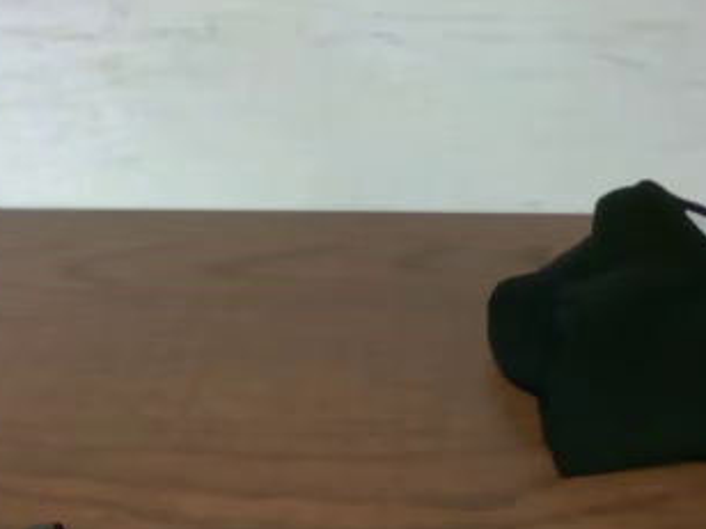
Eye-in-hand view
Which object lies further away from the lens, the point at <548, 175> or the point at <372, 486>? Of the point at <548, 175> and the point at <372, 486>, the one farther from the camera is the point at <548, 175>.
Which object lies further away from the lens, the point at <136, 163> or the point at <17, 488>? Of the point at <136, 163> and the point at <17, 488>, the one farther from the camera is the point at <136, 163>.
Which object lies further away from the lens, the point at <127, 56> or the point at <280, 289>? Of the point at <127, 56> and the point at <280, 289>, the one farther from the camera is the point at <127, 56>.
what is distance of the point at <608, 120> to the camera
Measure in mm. The distance between the lens and the point at <608, 120> is 574 mm.
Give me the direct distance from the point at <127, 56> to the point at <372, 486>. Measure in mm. Going straight from the point at <127, 56> to the point at <372, 486> covers 403 mm.
